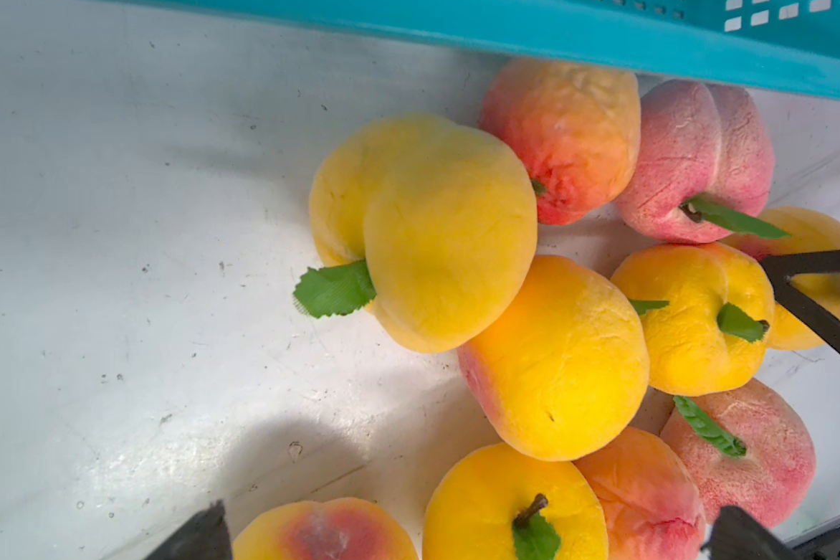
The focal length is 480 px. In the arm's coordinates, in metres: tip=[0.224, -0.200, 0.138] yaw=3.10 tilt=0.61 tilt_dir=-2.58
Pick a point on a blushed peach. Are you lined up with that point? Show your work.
Blushed peach: at (561, 110)
Spot straight below the gripper: (307, 347)
Offset right in the picture: about 0.076 m
Offset up in the picture: about 0.086 m
Picture right, in the arm's axes = (cos(yaw), sin(yaw)) = (cos(3.10), sin(3.10)) = (-0.999, 0.042)
Picture up, in the arm's axes = (-sin(yaw), cos(yaw)) = (-0.042, -0.999)
Move = offset right * picture right + offset up * picture up = 0.076 * (-0.999, 0.042) + 0.086 * (-0.042, -0.999) = (-0.080, -0.083) m
Target = tip + move = (0.224, -0.200) + (-0.080, -0.083) = (0.144, -0.283) m
Distance to move = sqrt((-0.080)^2 + (-0.083)^2) = 0.115 m
Lined up (within 0.02 m)? 0.115 >= 0.02, so no
